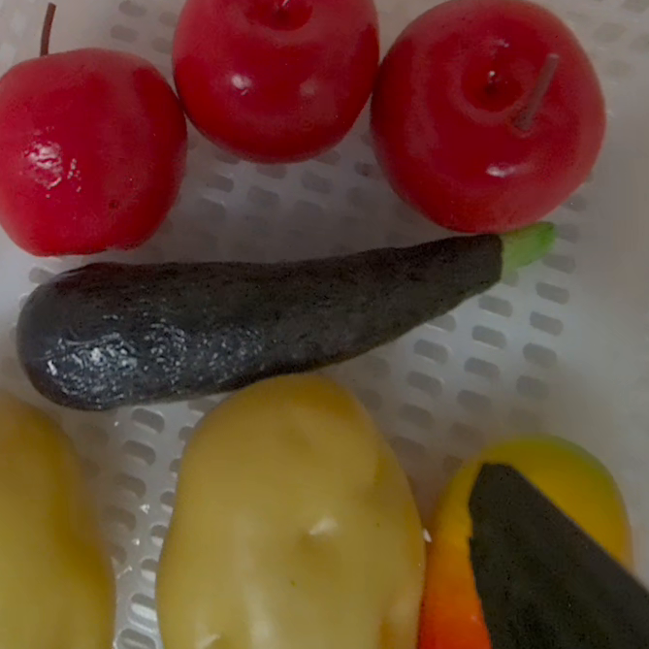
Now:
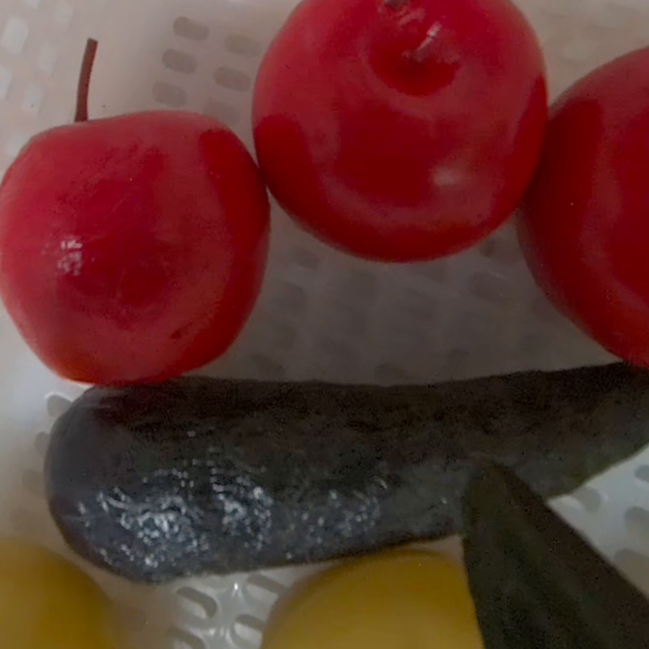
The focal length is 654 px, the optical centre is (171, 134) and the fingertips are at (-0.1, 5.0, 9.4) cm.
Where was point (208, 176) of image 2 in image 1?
[138, 98]
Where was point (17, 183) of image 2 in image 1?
out of view
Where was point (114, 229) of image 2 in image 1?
[68, 129]
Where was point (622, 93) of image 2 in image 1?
[425, 28]
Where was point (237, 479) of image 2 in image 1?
[160, 319]
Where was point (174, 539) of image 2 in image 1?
[114, 366]
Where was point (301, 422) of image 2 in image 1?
[209, 280]
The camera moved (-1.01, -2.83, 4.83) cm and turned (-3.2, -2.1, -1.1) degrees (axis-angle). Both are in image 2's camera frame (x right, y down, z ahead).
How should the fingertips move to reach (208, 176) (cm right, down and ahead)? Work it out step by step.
In image 1: (138, 98)
Lens distortion: small
Without the rotation = (138, 98) rotated by (3.2, 2.1, 1.1) degrees = (163, 61)
Parallax in y = 61 - 176 = -115 px
Pixels from centre = 61 - 134 = -73 px
Depth = (focal length · move down - pixels from centre · move ahead) / parallax = (654 · (-2.83) - (-73) · 4.83) / (-115) = (-1850.82 - (-352.59)) / (-115) = -1498.23 / (-115) = 13.0 cm
Right of the camera = (x - centre x) · depth / focal length = (208 - 171) · 13.0 / 654 = 0.7 cm
Down from the camera = (y - centre y) · depth / focal length = (176 - 134) · 13.0 / 654 = 0.8 cm
From the fingertips = (right, down, depth) - fingertips = (0.7, 0.8, 13.0) - (-0.1, 5.0, 9.4) = (0.8, -4.2, 3.6) cm
Between the fingers? no
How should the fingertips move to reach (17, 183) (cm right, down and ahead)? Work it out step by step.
In image 1: out of view, so can't triangulate
Estimated depth ≈ 13.0 cm
Right of the camera = (x - centre x) · depth / focal length = (17 - 171) · 13.0 / 654 = -3.1 cm
Down from the camera = (y - centre y) · depth / focal length = (183 - 134) · 13.0 / 654 = 1.0 cm
From the fingertips = (right, down, depth) - fingertips = (-3.1, 1.0, 13.0) - (-0.1, 5.0, 9.4) = (-3.0, -4.0, 3.6) cm
Between the fingers? no
